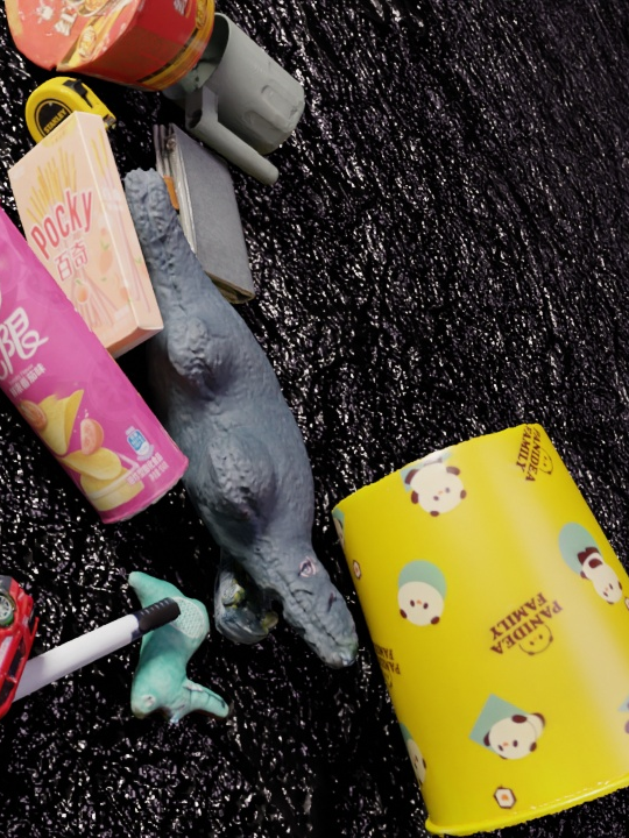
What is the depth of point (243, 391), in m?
0.695
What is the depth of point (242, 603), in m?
0.742
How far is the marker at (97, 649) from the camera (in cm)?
63.4
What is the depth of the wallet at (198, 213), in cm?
87.2
